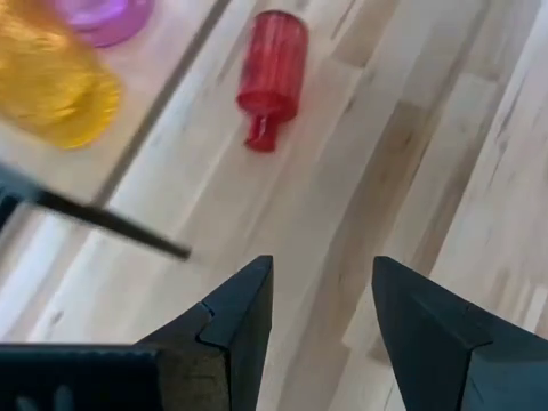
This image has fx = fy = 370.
Operator: Which way to the yellow vase at (11, 62) from the tool tip, left or right?
A) right
B) left
Robot: B) left
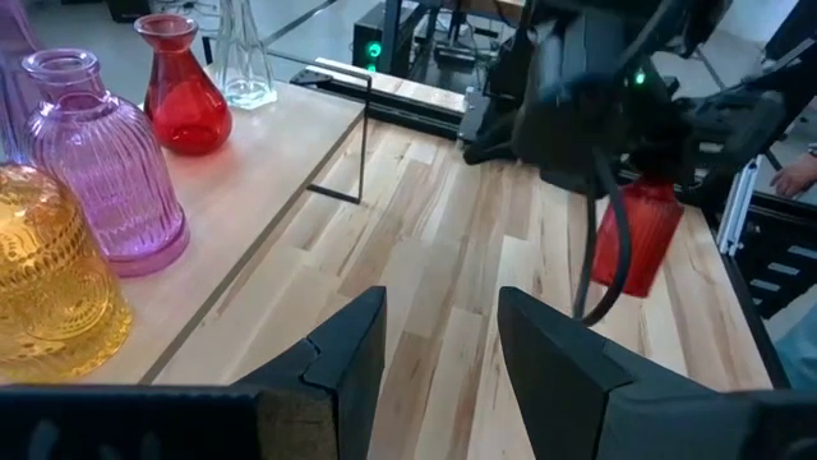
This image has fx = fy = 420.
Operator: Which way to the yellow vase at (67, 320) from the tool tip, left or right?
A) left
B) right
Robot: A) left
